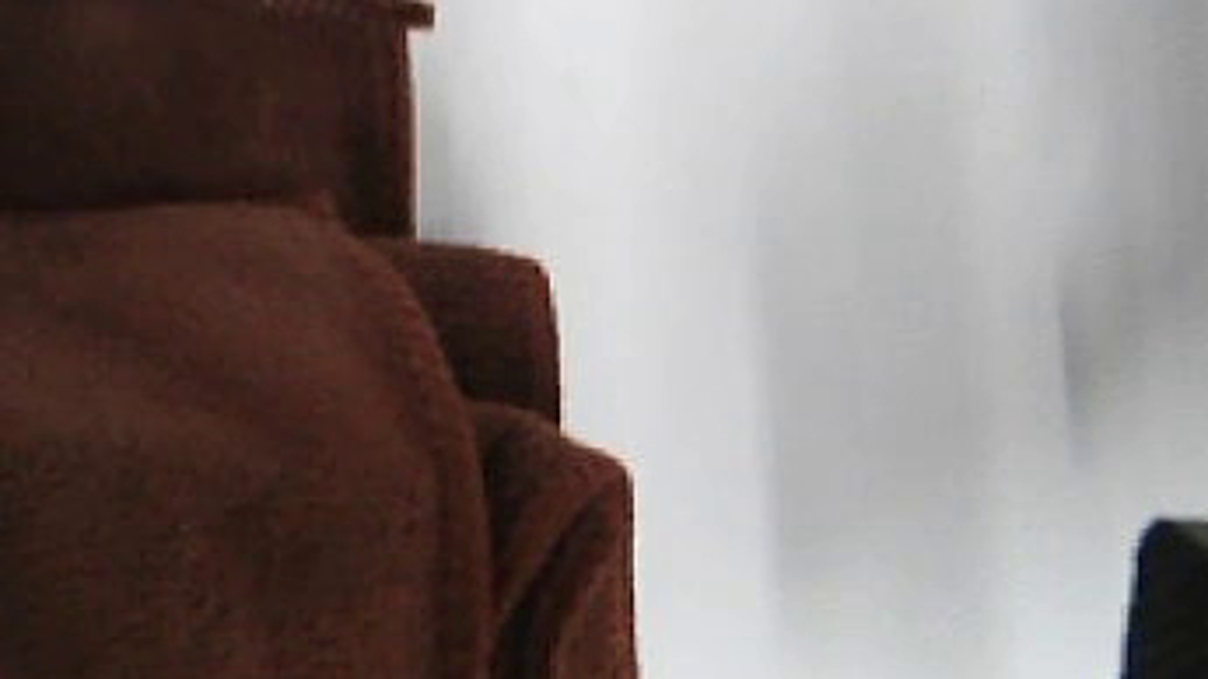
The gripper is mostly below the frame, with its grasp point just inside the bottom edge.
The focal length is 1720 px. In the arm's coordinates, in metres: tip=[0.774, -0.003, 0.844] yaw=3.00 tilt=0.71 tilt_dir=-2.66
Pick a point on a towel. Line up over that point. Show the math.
Towel: at (75, 488)
Where the gripper would land: (187, 528)
Gap right in the picture ≈ -0.011 m
Gap up in the picture ≈ 0.005 m
Picture right, in the arm's axes = (cos(yaw), sin(yaw)) = (cos(3.00), sin(3.00)) = (-0.990, 0.141)
Picture up, in the arm's axes = (-sin(yaw), cos(yaw)) = (-0.141, -0.990)
Move = gap right × picture right + gap up × picture up = -0.011 × (-0.990, 0.141) + 0.005 × (-0.141, -0.990) = (0.010, -0.007) m
Target = tip + move = (0.774, -0.003) + (0.010, -0.007) = (0.784, -0.010) m
Length of the move = √(0.010² + (-0.007)²) = 0.012 m
Lined up before moving (within 0.02 m)? 0.012 < 0.02, so yes
